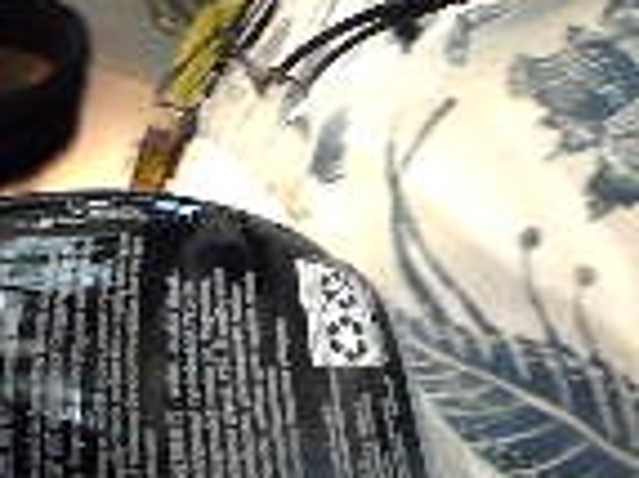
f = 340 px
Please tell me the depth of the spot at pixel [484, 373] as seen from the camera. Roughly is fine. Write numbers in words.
Six centimetres.
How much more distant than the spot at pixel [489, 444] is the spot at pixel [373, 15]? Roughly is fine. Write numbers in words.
Four centimetres.
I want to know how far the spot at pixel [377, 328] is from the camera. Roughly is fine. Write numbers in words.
Nine centimetres.
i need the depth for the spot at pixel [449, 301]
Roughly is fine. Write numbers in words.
Eight centimetres.
